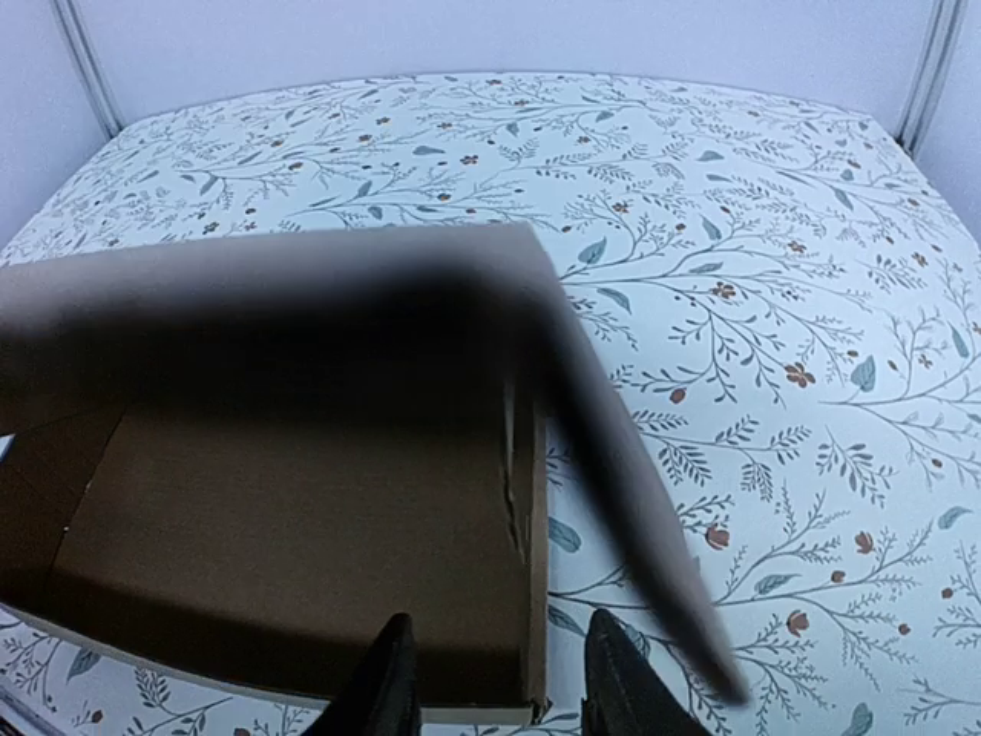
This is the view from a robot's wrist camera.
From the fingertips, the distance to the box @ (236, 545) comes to 0.18 metres.
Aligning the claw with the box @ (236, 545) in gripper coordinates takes 0.12 metres left and 0.08 metres down.
